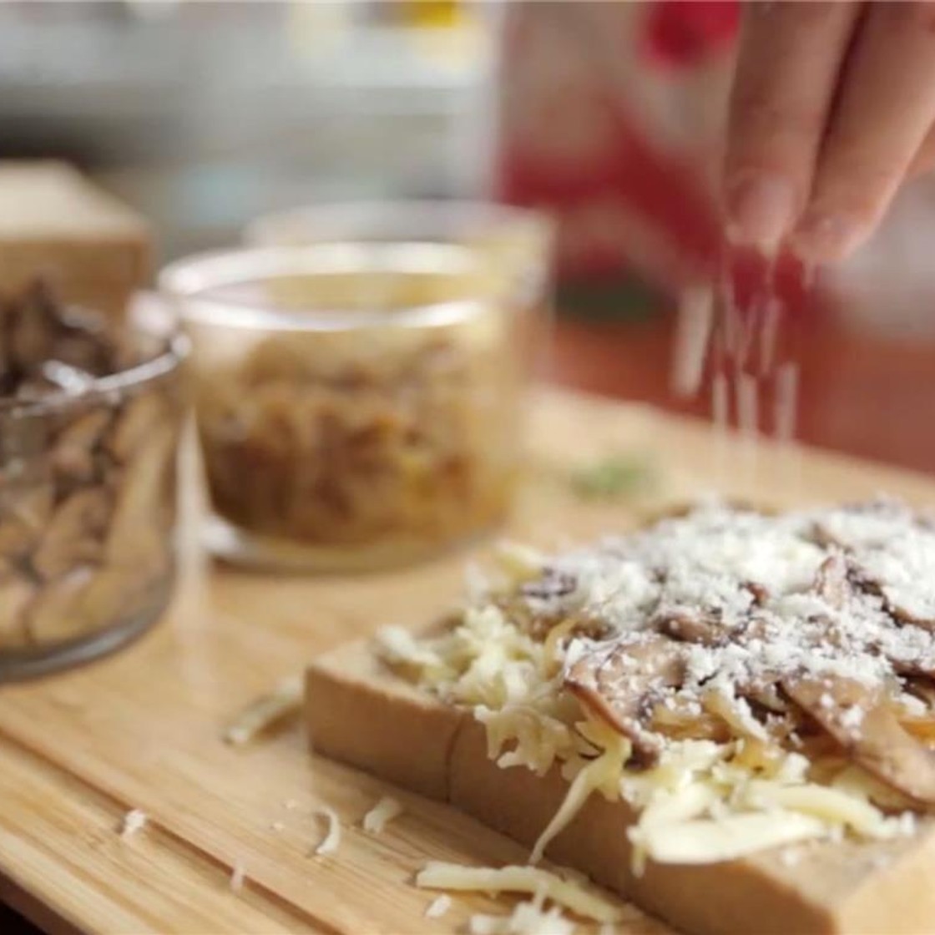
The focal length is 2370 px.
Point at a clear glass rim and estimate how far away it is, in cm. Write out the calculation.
Position in the image: (317, 262)
Edge pixels: (159, 284), (536, 284)
Apparent span = 536 - 159 = 377 px
Real span ≈ 8.1 cm
Depth = focal length · real span / apparent span = 2370 · 8.1 / 377 = 50.9 cm
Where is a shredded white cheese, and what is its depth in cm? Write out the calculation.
Position in the image: (520, 885)
Edge pixels: (423, 868), (623, 911)
Apparent span = √((623 - 423)² + (911 - 868)²) = 205 px
Real span ≈ 3.0 cm
Depth = focal length · real span / apparent span = 2370 · 3.0 / 205 = 34.7 cm
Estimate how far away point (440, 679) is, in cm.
38.3
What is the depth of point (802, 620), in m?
0.362
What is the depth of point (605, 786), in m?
0.344
